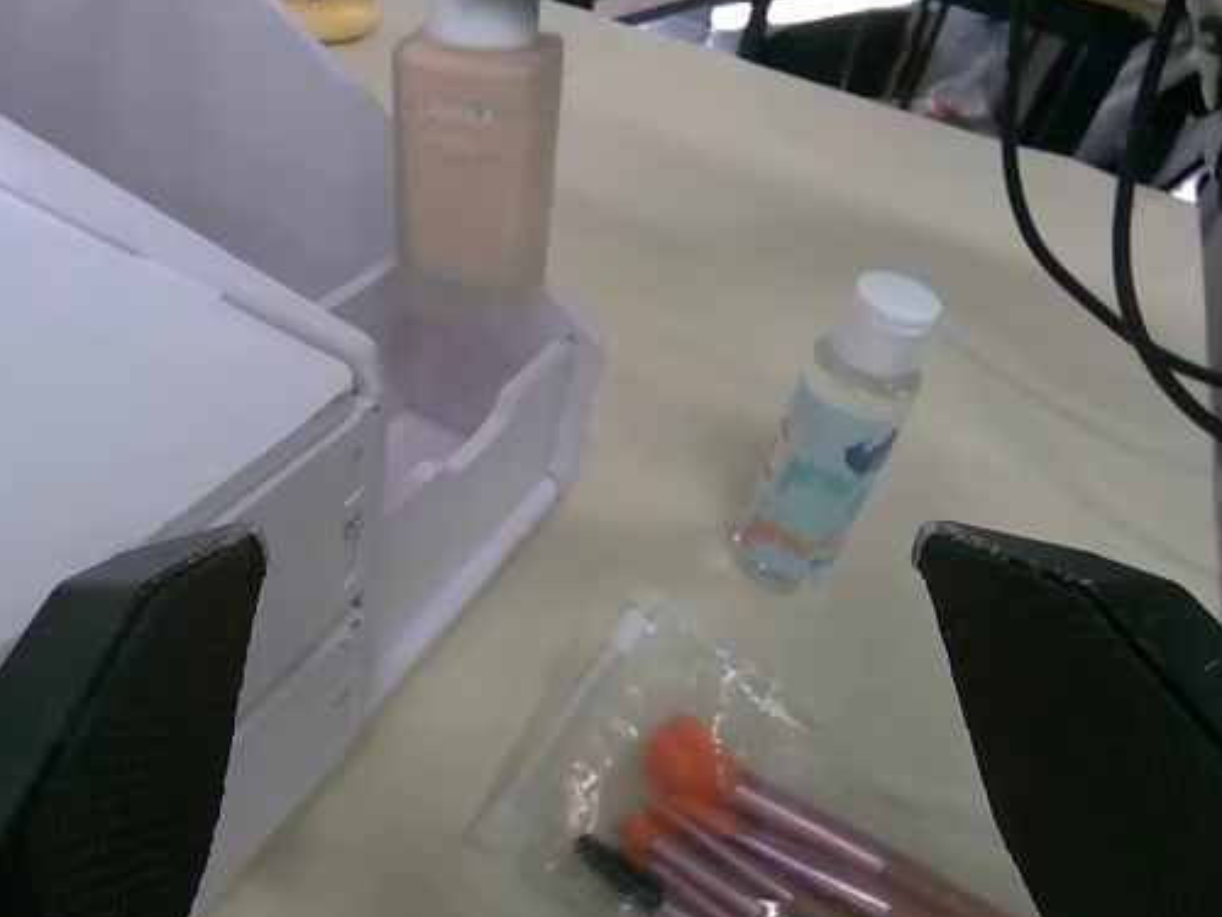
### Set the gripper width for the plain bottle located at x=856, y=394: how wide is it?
2.9 cm

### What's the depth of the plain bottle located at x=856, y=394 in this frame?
25.6 cm

